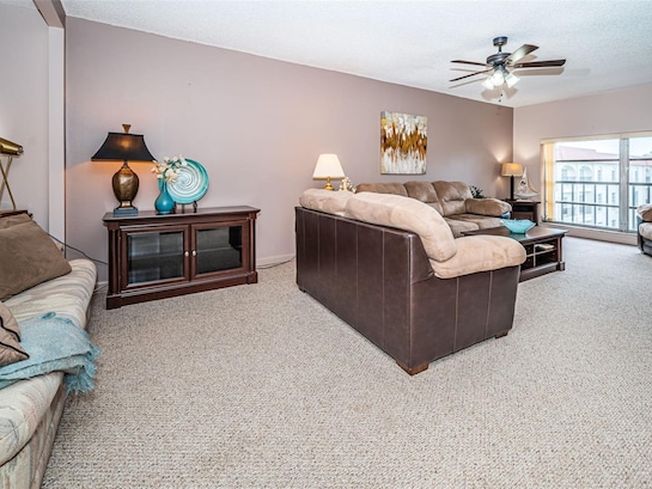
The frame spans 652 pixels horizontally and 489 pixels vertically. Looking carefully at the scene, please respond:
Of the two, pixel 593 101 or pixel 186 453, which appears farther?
pixel 593 101

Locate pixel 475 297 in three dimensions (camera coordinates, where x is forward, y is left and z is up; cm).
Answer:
(221, -88, -31)

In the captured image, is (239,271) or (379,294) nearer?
(379,294)

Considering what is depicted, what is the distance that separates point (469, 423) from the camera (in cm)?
164

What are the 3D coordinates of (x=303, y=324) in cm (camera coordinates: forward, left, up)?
(282, 16, -59)

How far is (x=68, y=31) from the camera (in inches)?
135

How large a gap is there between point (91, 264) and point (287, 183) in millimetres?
2305

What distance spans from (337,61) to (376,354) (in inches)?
142

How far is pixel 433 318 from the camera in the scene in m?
2.06

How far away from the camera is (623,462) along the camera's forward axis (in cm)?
138

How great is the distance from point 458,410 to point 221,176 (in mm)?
3390

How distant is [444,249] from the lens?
191 centimetres

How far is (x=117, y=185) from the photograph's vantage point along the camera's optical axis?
3.47 metres

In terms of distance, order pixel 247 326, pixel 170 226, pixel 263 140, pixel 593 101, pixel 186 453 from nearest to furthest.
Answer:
pixel 186 453 → pixel 247 326 → pixel 170 226 → pixel 263 140 → pixel 593 101

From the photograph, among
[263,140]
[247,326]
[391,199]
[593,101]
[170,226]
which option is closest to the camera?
[391,199]

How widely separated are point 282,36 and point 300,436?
11.7ft

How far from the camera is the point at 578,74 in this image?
494 cm

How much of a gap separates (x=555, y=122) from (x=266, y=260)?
5.68 m

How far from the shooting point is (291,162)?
4679mm

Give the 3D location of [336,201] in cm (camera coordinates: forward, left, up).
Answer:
(275, -8, 31)

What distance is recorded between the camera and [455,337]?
218 centimetres

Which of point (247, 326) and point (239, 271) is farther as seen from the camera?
point (239, 271)

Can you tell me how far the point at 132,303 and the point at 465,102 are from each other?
231 inches
